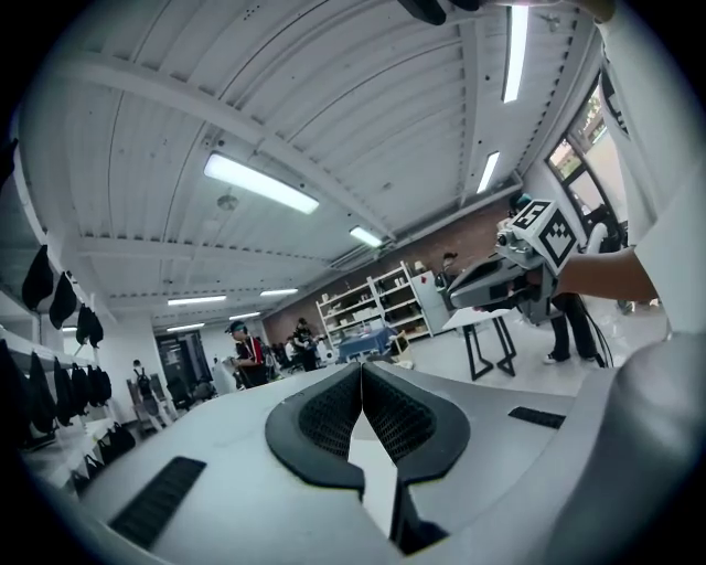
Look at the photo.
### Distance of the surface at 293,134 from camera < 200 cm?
yep

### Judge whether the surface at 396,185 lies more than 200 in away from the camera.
nope

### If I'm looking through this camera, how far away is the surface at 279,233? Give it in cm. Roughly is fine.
264 cm

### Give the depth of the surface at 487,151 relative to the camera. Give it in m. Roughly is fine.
2.07 m

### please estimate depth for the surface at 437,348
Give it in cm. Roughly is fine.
301 cm

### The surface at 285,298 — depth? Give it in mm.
5139 mm

